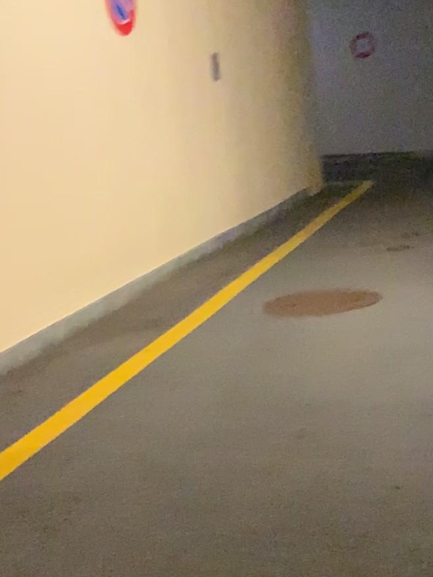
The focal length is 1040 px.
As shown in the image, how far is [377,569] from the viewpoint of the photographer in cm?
294

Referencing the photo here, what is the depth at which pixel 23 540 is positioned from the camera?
343 centimetres

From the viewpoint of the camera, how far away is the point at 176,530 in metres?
3.39

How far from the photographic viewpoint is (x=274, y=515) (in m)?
3.41

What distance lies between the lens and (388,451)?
12.6 ft

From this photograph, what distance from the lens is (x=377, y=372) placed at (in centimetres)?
476

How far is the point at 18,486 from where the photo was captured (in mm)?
3908

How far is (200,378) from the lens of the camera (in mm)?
4976
